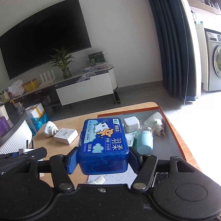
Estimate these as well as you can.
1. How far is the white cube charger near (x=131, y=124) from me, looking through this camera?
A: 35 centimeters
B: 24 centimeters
A
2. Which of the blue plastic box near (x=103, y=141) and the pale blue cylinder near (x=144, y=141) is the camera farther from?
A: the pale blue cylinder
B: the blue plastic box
A
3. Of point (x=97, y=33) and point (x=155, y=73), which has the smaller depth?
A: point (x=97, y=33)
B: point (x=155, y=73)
A
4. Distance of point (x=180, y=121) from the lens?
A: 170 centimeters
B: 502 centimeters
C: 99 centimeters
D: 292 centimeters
C
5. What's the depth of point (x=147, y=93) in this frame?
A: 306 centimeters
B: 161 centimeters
B
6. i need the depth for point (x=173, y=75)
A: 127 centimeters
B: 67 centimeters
A
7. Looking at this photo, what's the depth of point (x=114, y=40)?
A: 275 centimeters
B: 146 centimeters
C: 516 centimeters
B
